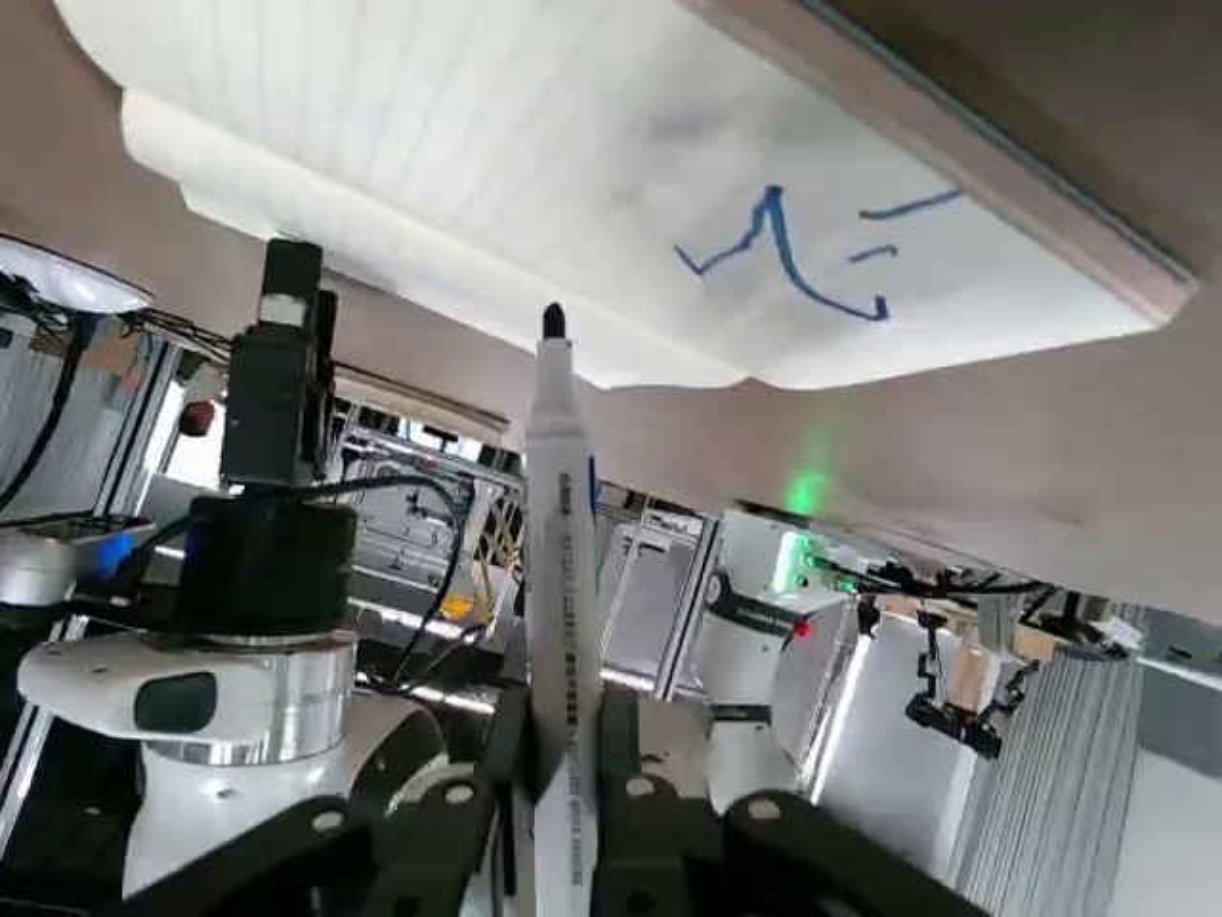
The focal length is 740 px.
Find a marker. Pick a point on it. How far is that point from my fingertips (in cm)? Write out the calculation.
Where the fingertips would meet: at (572, 721), depth ≈ 15.6 cm
Marker: at (562, 610), depth ≈ 13.5 cm
Ahead = object depth − fingertip depth = 13.5 − 15.6 = -2.1 cm
Right of the fingertips ≈ -0.1 cm
Down from the fingertips ≈ -2.8 cm
Total distance = √(ahead² + right² + down²) = √((-2.1)² + (-0.1)² + (-2.8)²) = 3.5 cm
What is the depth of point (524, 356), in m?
0.44
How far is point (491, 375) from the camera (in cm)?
56.0
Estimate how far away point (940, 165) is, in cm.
11.9
